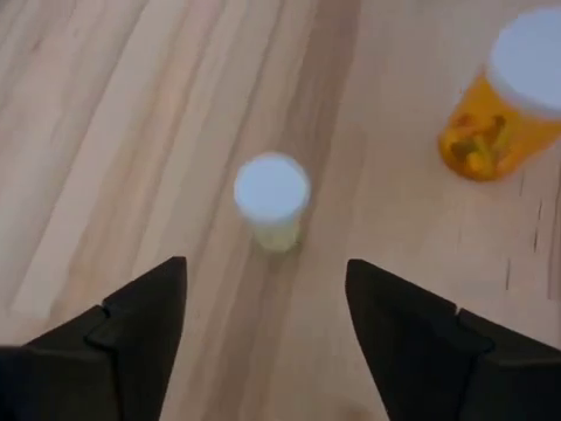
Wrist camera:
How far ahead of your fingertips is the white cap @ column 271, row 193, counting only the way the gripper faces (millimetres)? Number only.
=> 36
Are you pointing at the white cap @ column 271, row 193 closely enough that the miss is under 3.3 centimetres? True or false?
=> true
